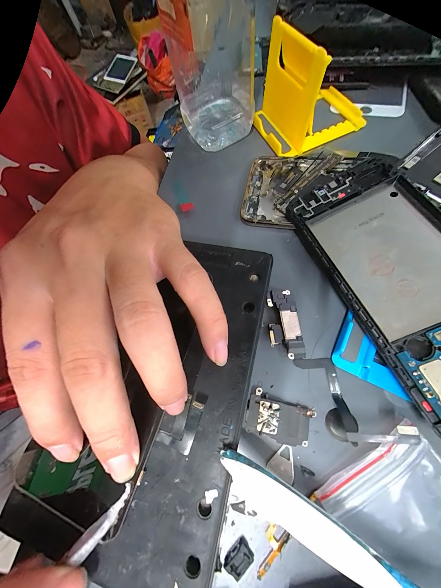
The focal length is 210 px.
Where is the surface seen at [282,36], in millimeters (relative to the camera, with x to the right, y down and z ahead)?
(47, -198, 161)

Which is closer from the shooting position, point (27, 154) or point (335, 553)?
point (335, 553)

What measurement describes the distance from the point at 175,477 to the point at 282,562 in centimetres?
6.3

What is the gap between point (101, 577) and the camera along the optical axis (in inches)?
3.70

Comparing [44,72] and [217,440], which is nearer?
[217,440]

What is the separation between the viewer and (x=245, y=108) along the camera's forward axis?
0.648ft

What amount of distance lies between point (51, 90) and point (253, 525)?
1.125 feet

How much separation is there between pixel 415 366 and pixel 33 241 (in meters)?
0.190

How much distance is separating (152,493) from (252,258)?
0.138 meters

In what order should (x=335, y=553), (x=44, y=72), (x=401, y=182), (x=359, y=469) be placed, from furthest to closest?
(x=44, y=72) → (x=401, y=182) → (x=359, y=469) → (x=335, y=553)

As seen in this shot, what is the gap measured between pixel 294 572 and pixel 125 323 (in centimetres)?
13.9

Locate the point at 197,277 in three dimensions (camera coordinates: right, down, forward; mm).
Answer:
(-11, -7, 97)

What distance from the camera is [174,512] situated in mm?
99

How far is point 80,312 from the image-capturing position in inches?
3.41

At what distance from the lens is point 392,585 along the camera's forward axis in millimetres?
80

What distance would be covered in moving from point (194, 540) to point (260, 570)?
0.036 metres

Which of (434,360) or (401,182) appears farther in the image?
(401,182)

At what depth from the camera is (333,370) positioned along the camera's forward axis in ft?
0.407

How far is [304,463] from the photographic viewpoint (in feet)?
0.366

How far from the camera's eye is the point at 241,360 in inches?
4.66

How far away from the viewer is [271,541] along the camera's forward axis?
102 mm

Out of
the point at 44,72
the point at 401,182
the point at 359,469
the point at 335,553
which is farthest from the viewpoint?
the point at 44,72

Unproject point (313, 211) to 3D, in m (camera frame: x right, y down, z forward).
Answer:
(0.065, -0.058, 0.148)
